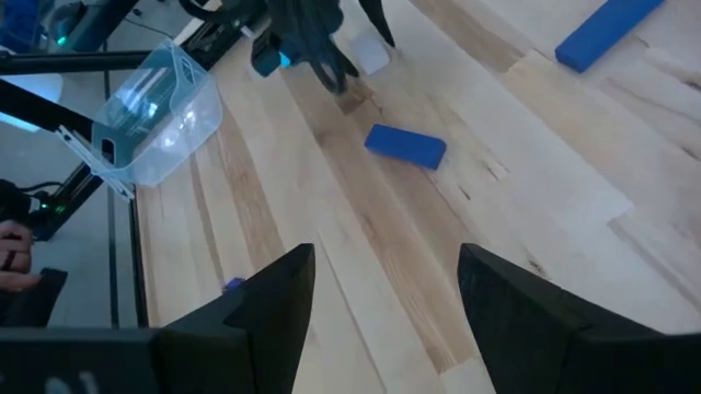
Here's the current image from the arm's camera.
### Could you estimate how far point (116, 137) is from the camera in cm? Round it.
57 centimetres

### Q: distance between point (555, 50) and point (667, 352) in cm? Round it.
30 centimetres

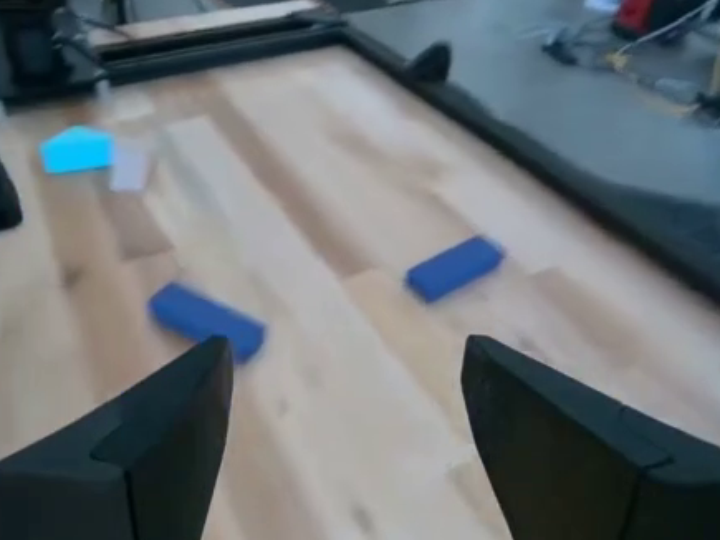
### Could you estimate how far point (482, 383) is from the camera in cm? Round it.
10 centimetres

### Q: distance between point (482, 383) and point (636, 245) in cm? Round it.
40 centimetres

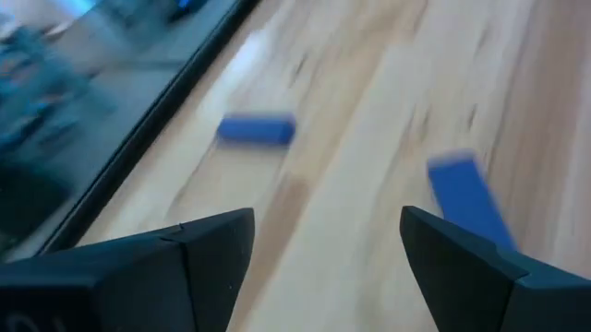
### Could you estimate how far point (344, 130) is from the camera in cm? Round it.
23 centimetres

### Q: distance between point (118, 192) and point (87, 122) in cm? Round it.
305 centimetres

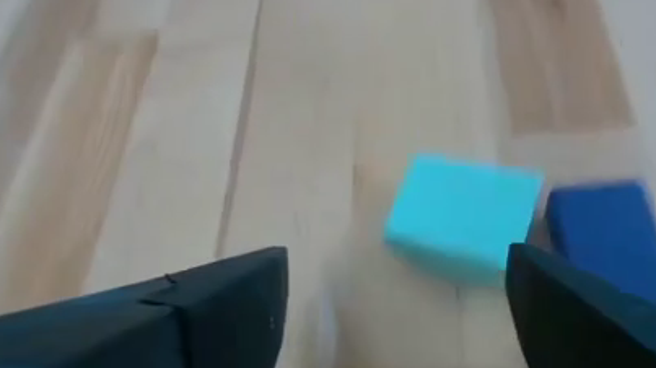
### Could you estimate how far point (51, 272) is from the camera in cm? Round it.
18 centimetres

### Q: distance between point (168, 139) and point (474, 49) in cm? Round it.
12 centimetres

